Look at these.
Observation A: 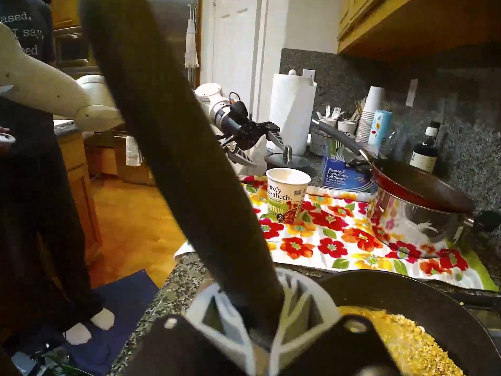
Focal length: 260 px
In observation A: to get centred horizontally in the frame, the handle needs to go left.
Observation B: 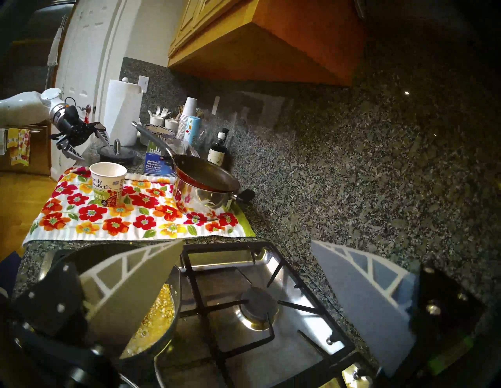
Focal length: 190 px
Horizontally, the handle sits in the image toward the left.
